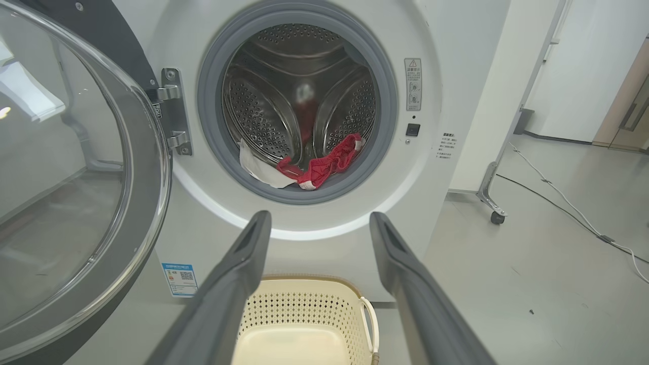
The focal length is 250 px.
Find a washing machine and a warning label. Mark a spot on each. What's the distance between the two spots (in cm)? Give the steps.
Washing machine: at (168, 84), depth ≈ 33.6 cm
Warning label: at (413, 62), depth ≈ 35.7 cm
Gap across the image ≈ 35.1 cm
Depth gap = 35.7 - 33.6 = 2.1 cm
Distance = √(gap across the image² + depth gap²) = √(35.1² + 2.1²) = 35.2 cm
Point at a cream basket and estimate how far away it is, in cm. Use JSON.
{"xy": [302, 327], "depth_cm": 51.7}
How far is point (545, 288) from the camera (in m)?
0.721
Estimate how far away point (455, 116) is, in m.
0.380
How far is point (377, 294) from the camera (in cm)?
57.4
